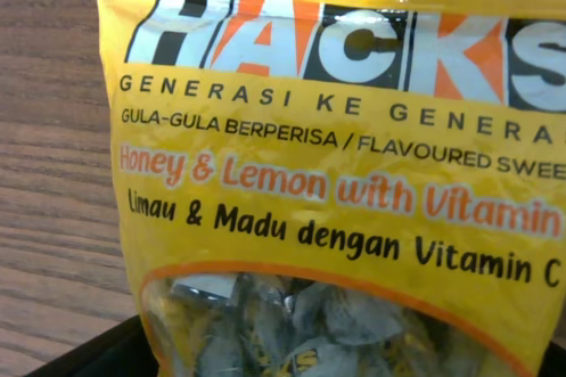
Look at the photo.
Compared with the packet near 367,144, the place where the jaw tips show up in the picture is lower.
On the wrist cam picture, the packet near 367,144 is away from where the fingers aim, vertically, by 2 inches up.
